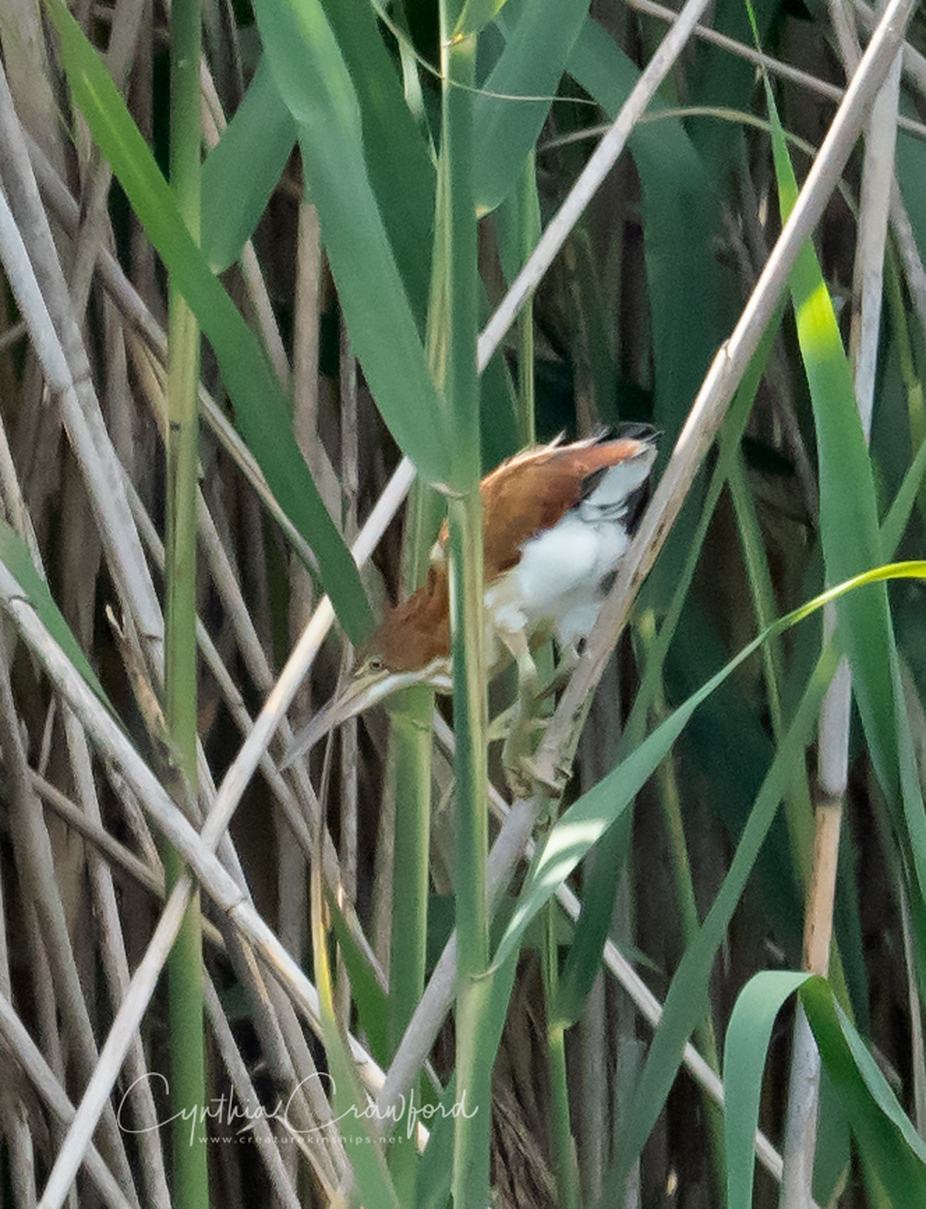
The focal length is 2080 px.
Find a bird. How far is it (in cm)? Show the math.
Pixel: (523, 575)
Opposite edges: (283, 767), (657, 435)
Span in pixels = sqrt((657 - 283)^2 + (767 - 435)^2) = 500 px
Physical span: about 25.5 cm
Depth = focal length * physical span / span in pixels = 2080 * 25.5 / 500 = 106.1 cm
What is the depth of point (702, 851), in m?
1.217
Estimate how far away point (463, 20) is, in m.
0.786
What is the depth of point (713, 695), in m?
1.072
